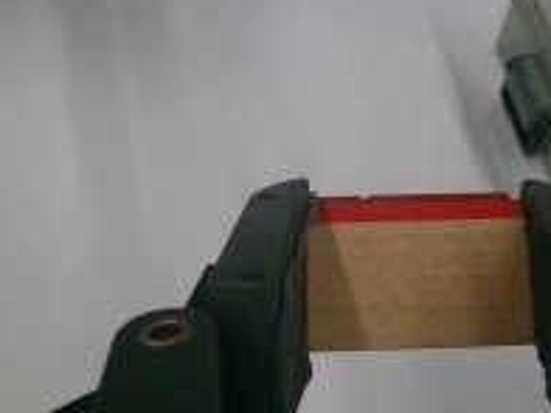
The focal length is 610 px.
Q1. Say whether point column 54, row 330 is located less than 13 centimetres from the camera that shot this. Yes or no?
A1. No.

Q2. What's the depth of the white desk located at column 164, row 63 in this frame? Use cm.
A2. ~23.2 centimetres.

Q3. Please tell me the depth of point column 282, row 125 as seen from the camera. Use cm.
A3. ~21.9 centimetres.

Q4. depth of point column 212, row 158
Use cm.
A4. ~21.6 centimetres.

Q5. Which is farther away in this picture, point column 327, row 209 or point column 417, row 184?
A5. Point column 417, row 184.

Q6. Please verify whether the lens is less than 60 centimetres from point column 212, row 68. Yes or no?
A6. Yes.

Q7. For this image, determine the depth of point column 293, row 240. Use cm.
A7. ~7.8 centimetres.

